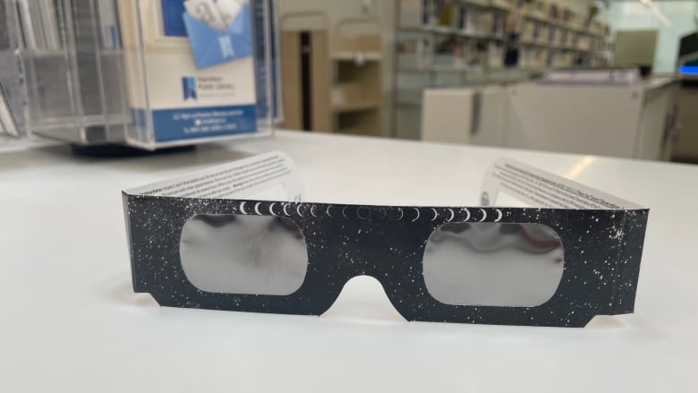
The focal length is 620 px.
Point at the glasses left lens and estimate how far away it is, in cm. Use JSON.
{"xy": [243, 254], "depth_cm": 17.5}
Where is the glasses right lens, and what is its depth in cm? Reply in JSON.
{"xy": [494, 264], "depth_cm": 17.0}
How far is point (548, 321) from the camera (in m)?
0.17
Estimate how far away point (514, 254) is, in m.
0.17
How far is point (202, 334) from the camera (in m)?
0.17
